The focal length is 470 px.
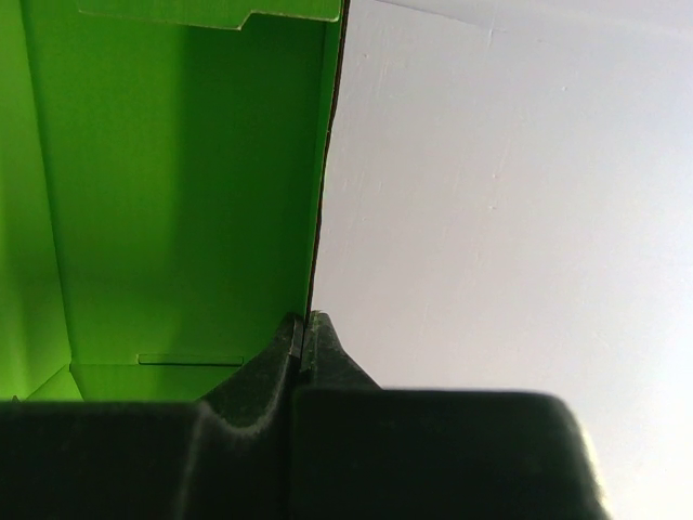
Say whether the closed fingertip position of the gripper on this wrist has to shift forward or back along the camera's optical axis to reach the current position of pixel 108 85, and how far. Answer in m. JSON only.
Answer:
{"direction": "back", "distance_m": 0.026}

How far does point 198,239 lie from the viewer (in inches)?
5.43

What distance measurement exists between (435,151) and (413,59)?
0.112 m

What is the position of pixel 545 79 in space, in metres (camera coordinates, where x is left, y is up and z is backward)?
(-0.238, 0.216, -0.570)

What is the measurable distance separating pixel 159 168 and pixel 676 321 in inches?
28.88

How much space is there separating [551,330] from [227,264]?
1.985ft

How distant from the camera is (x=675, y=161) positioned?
59.8cm

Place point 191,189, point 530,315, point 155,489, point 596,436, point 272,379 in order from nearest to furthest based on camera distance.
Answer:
point 155,489
point 272,379
point 191,189
point 530,315
point 596,436

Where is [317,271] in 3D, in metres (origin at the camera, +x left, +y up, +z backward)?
(0.039, -0.015, -0.622)

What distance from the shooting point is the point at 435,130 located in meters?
0.582

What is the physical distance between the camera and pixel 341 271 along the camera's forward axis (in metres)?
0.622

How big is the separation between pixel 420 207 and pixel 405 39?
0.200m

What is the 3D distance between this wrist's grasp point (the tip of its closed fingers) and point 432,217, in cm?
48.1

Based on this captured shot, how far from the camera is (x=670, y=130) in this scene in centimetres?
58.9

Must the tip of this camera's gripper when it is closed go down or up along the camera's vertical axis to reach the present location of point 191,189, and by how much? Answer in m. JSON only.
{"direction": "up", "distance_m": 0.039}

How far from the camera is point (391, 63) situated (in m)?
0.563

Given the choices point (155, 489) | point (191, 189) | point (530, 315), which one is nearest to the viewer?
point (155, 489)

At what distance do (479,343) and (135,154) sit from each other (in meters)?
0.590

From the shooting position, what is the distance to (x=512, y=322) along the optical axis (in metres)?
0.642

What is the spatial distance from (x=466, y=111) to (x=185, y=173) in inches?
20.08

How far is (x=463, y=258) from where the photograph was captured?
62.1 cm

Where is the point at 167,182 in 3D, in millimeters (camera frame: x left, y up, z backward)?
(51, 22, -132)

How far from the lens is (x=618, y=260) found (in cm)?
62.7

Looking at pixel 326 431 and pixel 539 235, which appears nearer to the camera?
pixel 326 431

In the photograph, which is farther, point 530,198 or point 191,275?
point 530,198

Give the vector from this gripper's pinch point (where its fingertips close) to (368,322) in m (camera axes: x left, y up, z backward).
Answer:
(-0.043, -0.065, -0.491)
